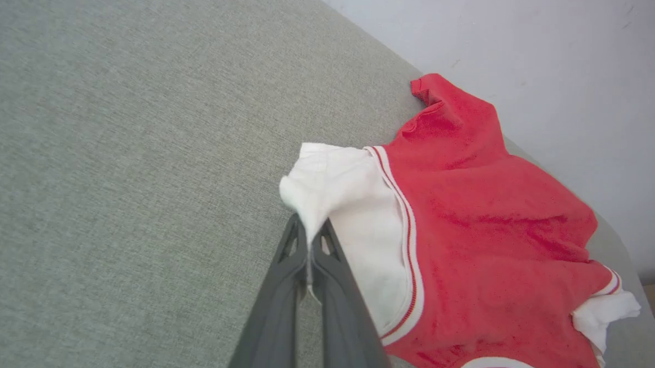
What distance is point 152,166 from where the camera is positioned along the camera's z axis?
15.5 cm

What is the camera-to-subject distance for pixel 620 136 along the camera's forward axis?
534 mm

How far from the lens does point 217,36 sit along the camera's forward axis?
0.219 meters

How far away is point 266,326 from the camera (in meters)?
0.059

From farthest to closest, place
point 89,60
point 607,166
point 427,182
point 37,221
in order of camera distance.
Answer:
point 607,166 → point 427,182 → point 89,60 → point 37,221

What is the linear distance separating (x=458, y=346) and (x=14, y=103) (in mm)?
313

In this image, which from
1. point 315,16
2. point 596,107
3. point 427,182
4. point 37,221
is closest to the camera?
point 37,221

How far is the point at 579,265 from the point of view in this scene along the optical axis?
261mm

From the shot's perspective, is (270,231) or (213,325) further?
(270,231)

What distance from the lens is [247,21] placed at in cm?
24.6

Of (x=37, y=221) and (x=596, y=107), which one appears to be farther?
(x=596, y=107)

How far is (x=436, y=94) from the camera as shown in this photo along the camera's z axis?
319mm

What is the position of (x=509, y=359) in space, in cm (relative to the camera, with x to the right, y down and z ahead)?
(14.0, 13.6, 21.0)

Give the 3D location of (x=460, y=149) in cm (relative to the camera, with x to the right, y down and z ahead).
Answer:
(13.8, -3.6, 28.7)

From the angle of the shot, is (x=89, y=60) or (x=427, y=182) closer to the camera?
(x=89, y=60)

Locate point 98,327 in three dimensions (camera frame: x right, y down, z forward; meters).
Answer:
(-0.109, 0.069, 0.123)

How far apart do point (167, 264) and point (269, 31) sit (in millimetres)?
221

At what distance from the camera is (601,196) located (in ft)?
2.185

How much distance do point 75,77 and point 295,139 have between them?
0.142 metres

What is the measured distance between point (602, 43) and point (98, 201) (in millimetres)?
673

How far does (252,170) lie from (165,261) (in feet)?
0.237

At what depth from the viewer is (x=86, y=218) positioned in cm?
13.3

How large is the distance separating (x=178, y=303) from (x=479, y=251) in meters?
0.216
